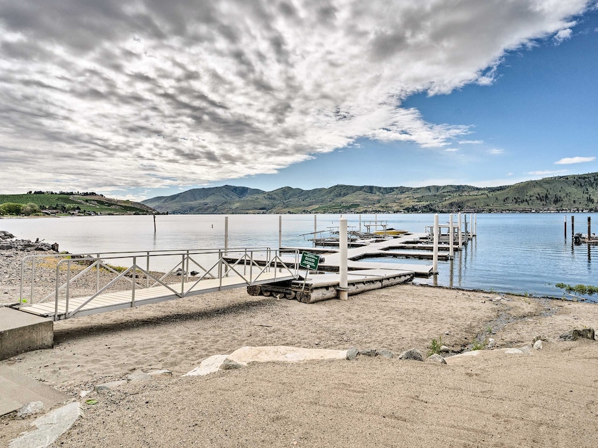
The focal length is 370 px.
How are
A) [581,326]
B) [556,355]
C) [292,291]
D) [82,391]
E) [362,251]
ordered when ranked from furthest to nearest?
[362,251]
[292,291]
[581,326]
[556,355]
[82,391]

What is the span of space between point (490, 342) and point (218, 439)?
727cm

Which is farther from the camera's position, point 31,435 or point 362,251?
point 362,251

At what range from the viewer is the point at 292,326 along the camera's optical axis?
9.52 meters

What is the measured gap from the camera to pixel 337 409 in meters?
3.86

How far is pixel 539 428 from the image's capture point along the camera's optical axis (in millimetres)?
3456

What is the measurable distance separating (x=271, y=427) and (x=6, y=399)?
274 centimetres

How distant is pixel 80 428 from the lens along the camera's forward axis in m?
3.61

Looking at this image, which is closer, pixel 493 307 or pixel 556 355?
pixel 556 355

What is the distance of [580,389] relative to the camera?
4.35 meters

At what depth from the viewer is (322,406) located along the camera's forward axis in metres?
3.92

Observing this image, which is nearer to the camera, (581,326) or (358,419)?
(358,419)

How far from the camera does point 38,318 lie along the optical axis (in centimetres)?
687

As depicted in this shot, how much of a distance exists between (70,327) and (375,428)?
7.79 metres

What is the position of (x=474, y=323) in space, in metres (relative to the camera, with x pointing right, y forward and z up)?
(4.99, 10.48, -2.82)

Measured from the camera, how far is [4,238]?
34485mm

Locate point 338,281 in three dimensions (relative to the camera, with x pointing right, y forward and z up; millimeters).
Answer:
(1443, 13538, -2103)

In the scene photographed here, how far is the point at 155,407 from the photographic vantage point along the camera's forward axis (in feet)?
13.3

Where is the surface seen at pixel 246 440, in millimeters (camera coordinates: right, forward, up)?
(-455, 3276, -1875)

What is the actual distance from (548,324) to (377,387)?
847 cm

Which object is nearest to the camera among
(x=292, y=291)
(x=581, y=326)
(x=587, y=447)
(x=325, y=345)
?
(x=587, y=447)

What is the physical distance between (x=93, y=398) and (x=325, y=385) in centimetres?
275

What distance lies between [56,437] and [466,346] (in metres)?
7.77
